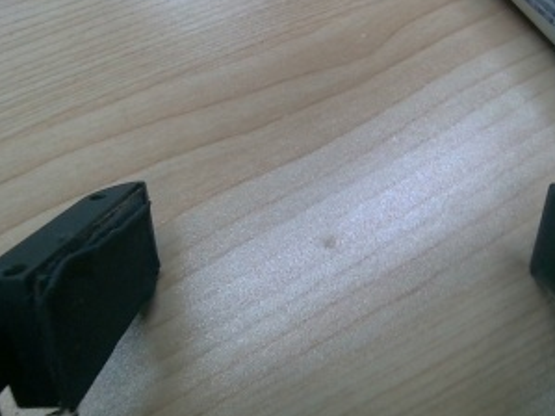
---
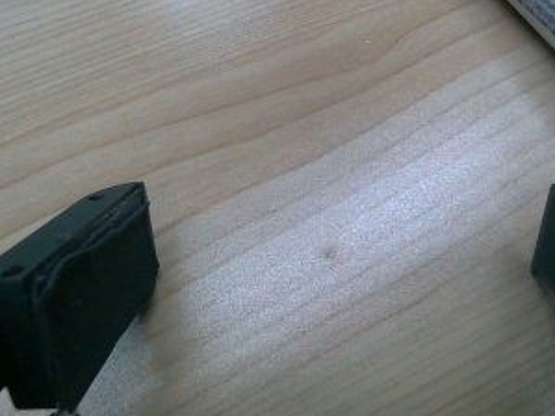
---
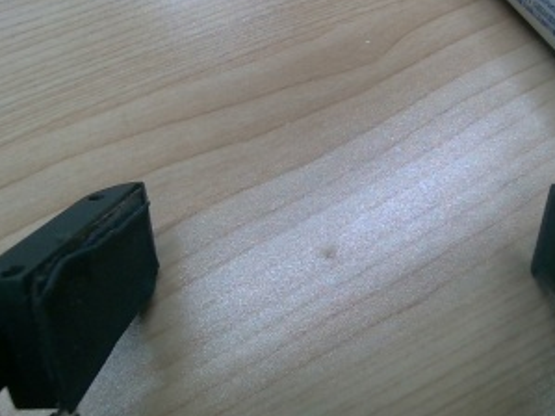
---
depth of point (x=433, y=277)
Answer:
About 9.7 cm.
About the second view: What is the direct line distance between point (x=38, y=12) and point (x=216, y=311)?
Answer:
About 11.7 cm.
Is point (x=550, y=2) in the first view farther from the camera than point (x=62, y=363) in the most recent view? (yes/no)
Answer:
Yes.
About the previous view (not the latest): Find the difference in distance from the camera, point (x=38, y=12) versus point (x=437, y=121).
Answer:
About 2.7 cm.
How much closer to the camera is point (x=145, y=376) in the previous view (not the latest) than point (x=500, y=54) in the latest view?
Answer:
2.6 cm.
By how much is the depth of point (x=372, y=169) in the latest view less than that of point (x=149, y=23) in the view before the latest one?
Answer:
2.6 cm.
